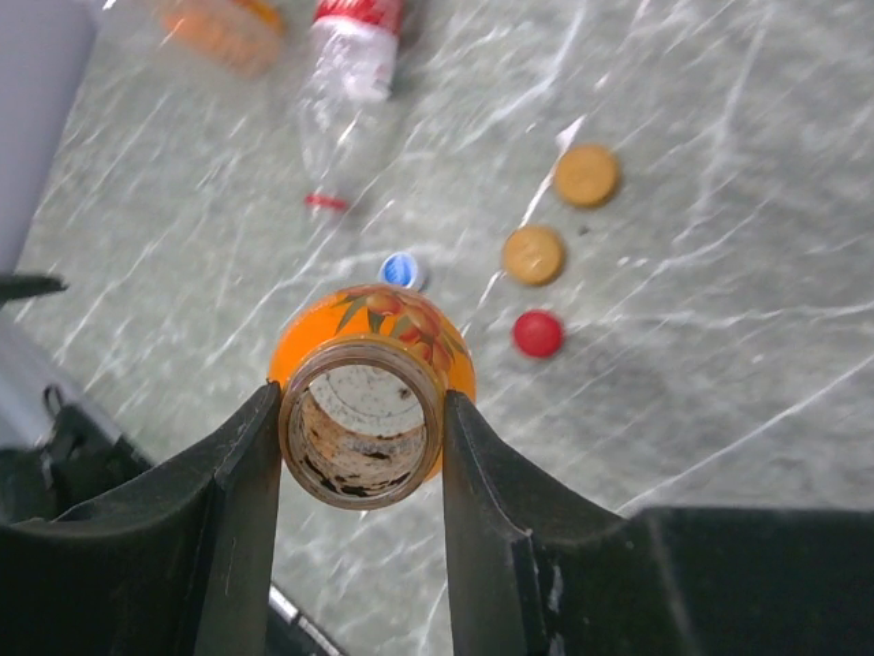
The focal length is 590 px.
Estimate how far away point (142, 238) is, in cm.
57.7
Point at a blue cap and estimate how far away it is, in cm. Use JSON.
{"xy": [396, 267], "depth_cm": 43.2}
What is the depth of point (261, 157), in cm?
50.9
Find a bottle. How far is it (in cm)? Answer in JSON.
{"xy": [343, 116], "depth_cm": 43.1}
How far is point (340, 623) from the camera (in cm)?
46.8
